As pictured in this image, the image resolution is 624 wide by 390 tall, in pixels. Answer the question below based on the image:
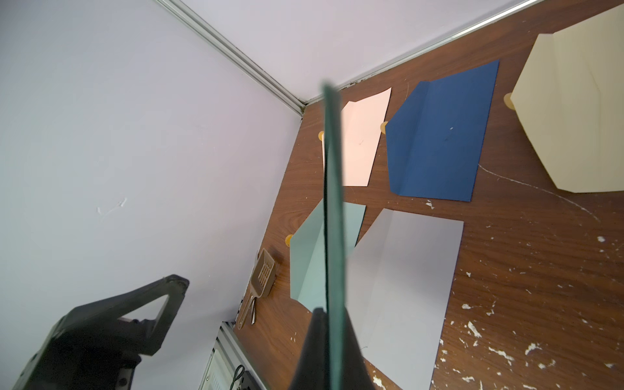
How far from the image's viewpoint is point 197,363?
62.7 cm

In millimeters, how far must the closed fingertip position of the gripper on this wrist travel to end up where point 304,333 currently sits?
408

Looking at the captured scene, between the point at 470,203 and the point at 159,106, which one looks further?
the point at 159,106

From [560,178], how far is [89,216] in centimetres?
84.6

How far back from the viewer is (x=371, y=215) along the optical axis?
1.431ft

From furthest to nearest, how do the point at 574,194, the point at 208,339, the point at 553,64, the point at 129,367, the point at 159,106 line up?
the point at 208,339 > the point at 159,106 > the point at 553,64 > the point at 574,194 > the point at 129,367

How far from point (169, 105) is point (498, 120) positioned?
73.6 centimetres

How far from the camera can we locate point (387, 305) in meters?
0.349

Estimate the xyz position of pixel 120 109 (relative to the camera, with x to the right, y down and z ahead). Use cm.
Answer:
(-48.6, -19.4, 52.3)

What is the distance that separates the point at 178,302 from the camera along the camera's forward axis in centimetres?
18.5

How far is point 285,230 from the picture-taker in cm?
64.3

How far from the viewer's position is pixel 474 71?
38.3 cm

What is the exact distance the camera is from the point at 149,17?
1.821 feet

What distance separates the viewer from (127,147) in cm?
53.2

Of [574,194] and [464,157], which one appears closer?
[574,194]

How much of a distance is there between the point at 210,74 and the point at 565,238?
82.3 cm

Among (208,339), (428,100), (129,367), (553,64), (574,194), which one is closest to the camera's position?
(129,367)

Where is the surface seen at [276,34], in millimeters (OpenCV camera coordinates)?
(-119, -401, 580)

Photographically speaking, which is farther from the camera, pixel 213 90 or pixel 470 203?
pixel 213 90

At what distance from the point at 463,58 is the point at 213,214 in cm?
70.7

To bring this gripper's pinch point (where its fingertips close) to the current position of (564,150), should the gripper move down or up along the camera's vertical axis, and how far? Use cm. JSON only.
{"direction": "up", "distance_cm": 10.2}

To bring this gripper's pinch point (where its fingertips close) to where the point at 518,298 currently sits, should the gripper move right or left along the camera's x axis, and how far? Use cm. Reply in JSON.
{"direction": "right", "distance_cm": 22.5}

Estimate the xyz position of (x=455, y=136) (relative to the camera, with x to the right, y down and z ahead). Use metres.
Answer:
(0.227, -0.092, 0.366)

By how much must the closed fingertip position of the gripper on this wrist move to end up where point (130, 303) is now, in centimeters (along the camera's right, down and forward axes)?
(-15.0, 2.8, 7.4)

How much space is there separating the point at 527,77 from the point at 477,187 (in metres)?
0.152

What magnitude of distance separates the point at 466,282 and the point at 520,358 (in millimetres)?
82

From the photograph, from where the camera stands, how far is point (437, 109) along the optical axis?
16.14 inches
